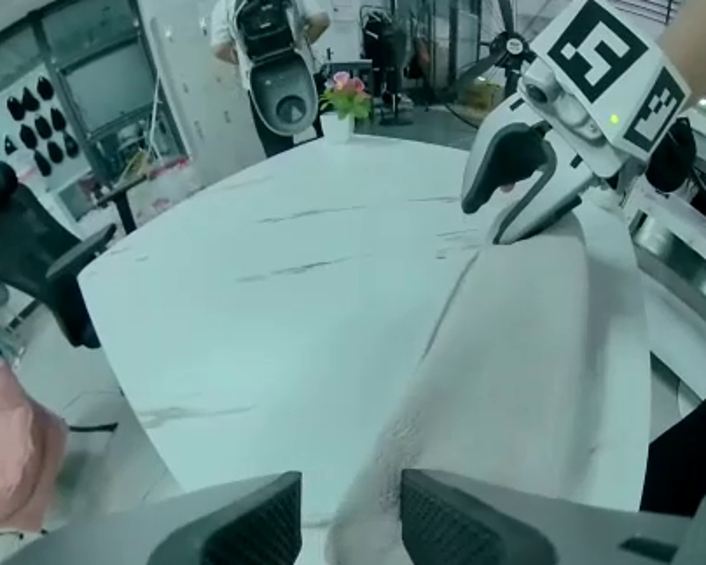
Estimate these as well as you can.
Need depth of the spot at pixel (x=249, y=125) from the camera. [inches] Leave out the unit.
95.0
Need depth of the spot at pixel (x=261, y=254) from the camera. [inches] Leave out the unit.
11.3
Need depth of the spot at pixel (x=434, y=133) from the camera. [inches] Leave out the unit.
116.0
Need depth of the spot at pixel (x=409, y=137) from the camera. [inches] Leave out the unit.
109.6
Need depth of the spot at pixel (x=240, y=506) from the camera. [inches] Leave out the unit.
2.5
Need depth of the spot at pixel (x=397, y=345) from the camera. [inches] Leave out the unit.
7.0
